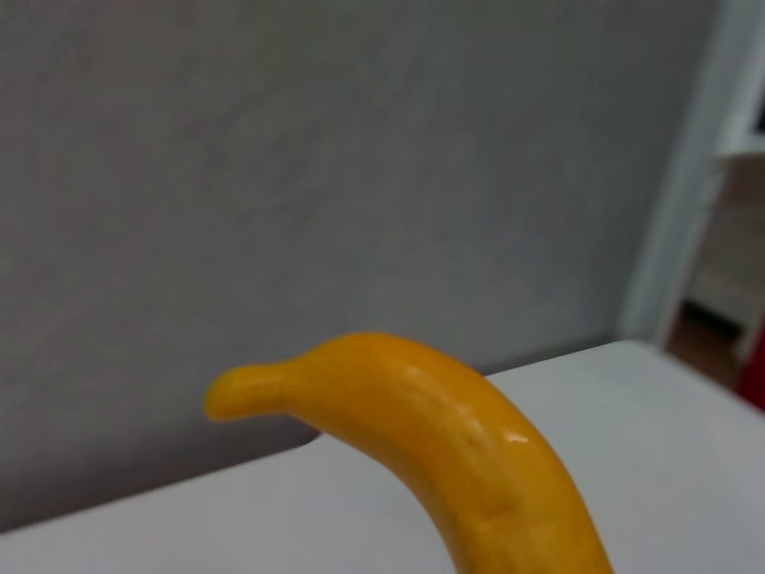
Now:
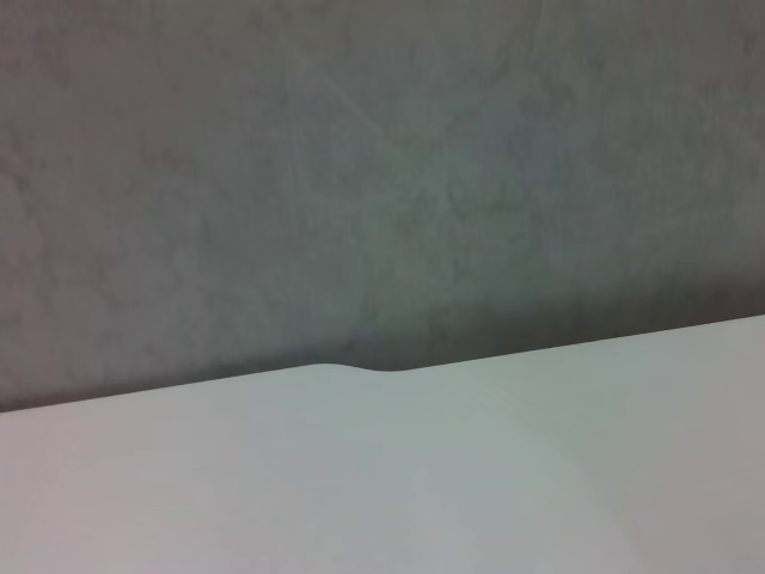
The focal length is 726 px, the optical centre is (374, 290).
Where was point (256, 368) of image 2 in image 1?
out of view
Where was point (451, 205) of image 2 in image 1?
out of view
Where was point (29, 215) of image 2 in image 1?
out of view
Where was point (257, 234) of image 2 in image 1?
out of view
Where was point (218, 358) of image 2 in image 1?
out of view
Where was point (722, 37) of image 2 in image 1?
[232, 197]
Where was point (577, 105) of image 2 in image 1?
[92, 258]
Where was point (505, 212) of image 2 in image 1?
[26, 359]
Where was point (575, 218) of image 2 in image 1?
[109, 359]
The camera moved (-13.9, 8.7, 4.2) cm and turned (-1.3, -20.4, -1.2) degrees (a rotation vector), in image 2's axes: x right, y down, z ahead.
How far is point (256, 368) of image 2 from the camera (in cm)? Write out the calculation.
In image 1: out of view, so can't triangulate
Depth by eye ≈ 53.4 cm
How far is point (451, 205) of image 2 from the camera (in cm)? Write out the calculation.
In image 1: out of view, so can't triangulate
Depth by eye ≈ 50.1 cm
